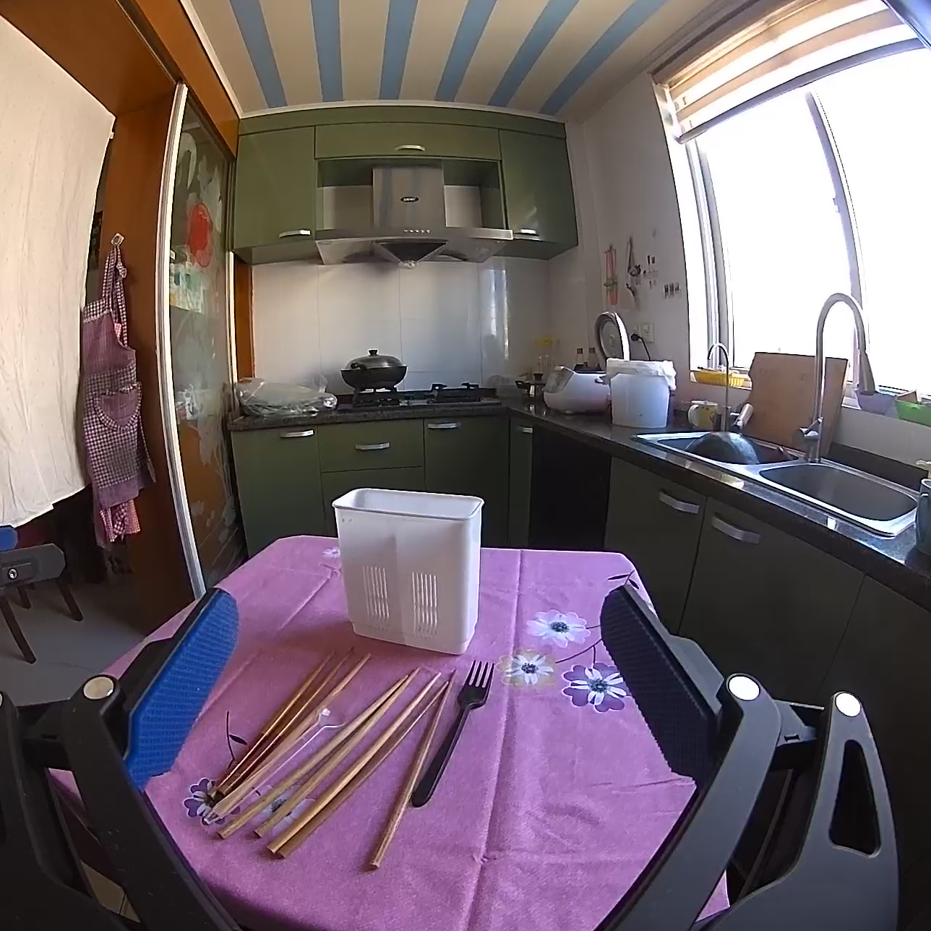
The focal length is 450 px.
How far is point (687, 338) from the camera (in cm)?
142.7
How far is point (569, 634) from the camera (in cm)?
45.4
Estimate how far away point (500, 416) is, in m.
1.996
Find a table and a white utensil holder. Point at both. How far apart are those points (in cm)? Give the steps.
Table: at (561, 825), depth ≈ 22.3 cm
White utensil holder: at (409, 568), depth ≈ 42.3 cm
Difference across the image ≈ 18.5 cm
Depth difference = 42.3 − 22.3 = 20.0 cm
Total distance = √(difference across the image² + depth difference²) = √(18.5² + 20.0²) = 27.2 cm
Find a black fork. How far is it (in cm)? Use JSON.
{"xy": [457, 725], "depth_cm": 33.5}
